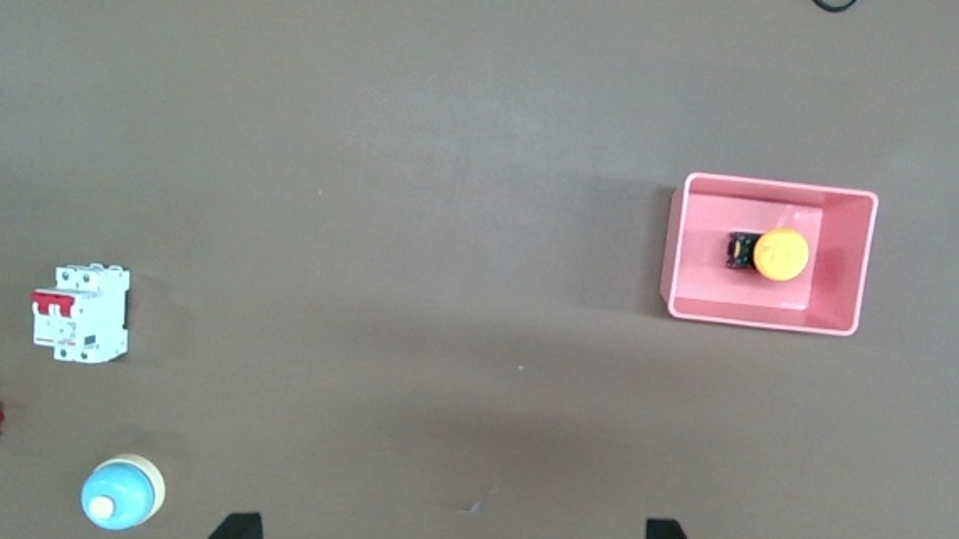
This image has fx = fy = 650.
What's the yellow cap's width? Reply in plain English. Around 3.9 centimetres, I'd say.
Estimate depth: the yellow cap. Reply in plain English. Roughly 47.0 centimetres.
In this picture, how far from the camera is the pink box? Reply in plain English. The camera is 54.9 centimetres from the pink box.
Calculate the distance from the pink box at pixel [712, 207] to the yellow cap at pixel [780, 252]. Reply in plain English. Close to 9.3 centimetres.
